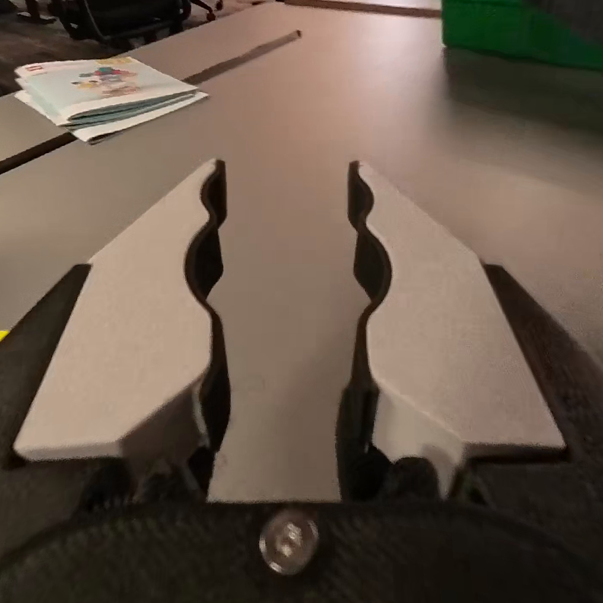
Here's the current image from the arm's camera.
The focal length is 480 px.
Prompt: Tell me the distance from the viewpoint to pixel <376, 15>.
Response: about 60.1 centimeters

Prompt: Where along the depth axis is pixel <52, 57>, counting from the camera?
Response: about 281.6 centimeters

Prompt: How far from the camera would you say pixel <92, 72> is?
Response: about 46.1 centimeters

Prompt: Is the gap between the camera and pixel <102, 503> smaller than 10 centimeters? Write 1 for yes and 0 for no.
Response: 1

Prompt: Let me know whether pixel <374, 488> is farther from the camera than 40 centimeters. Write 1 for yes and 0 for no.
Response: 0

